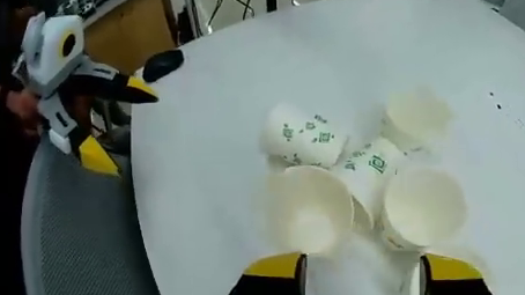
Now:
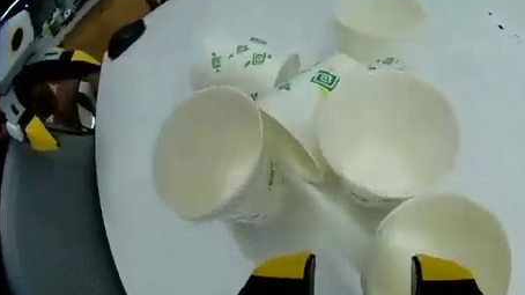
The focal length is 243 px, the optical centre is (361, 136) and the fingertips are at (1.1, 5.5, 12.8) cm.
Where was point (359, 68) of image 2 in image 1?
[398, 154]
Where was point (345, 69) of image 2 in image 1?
[390, 155]
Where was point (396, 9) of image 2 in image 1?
[430, 110]
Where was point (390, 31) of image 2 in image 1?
[425, 129]
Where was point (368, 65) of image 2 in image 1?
[403, 150]
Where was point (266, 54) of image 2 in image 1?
[330, 134]
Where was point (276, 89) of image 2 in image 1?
[344, 167]
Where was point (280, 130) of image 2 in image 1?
[357, 205]
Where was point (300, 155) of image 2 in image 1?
[361, 218]
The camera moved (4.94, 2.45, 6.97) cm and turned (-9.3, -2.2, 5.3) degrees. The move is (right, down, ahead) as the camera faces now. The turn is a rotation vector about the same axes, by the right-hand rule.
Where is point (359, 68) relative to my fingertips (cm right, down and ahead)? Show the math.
Same point in image 1: (398, 154)
Lens distortion: small
With the camera's turn undone = (398, 154) rotated by (9.3, 2.2, -5.3) degrees = (407, 111)
Shift in x = 407 - 359 = 48 px
Pixels from centre = 407 - 361 = 46 px
Depth = (focal length * move right - pixels from centre * move ahead) / shift = (243 * 4.94 - 46 * 6.97) / 48 = (1200.42 - 320.62) / 48 = 879.8 / 48 = 18.3 cm
Right of the camera: about -0.2 cm
Down from the camera: about -5.3 cm
From the fingertips = (right, down, depth) - fingertips = (-0.2, -5.3, 18.3) - (1.1, 5.5, 12.8) = (-1.3, -10.8, 5.5) cm
Between the fingers? no
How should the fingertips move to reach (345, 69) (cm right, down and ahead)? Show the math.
Same point in image 1: (390, 155)
Lens distortion: small
With the camera's turn undone = (390, 155) rotated by (9.3, 2.2, -5.3) degrees = (399, 112)
Shift in x = 399 - 345 = 54 px
Pixels from centre = 399 - 361 = 38 px
Depth = (focal length * move right - pixels from centre * move ahead) / shift = (243 * 4.94 - 38 * 6.97) / 54 = (1200.42 - 264.86) / 54 = 935.56 / 54 = 17.3 cm
Right of the camera = (x - centre x) * depth / focal length = (345 - 361) * 17.3 / 243 = -1.1 cm
Down from the camera = (y - centre y) * depth / focal length = (69 - 136) * 17.3 / 243 = -4.8 cm
From the fingertips = (right, down, depth) - fingertips = (-1.1, -4.8, 17.3) - (1.1, 5.5, 12.8) = (-2.2, -10.3, 4.5) cm
Between the fingers? no
